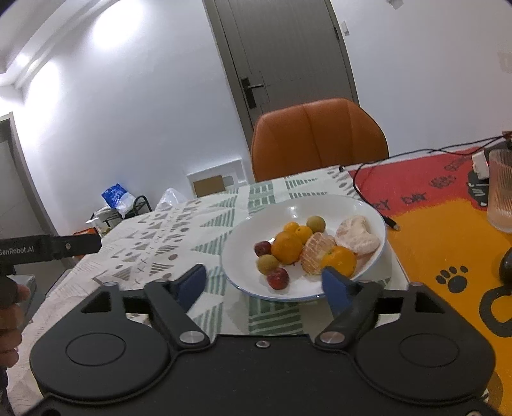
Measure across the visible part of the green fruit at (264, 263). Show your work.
True size ≈ 2.5 cm
Edges: (258, 268), (275, 257)
Size in pixels = sqrt((275 - 258)^2 + (268 - 257)^2) = 20 px
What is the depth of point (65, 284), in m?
0.390
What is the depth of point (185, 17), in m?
1.275
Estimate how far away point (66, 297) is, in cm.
34.6
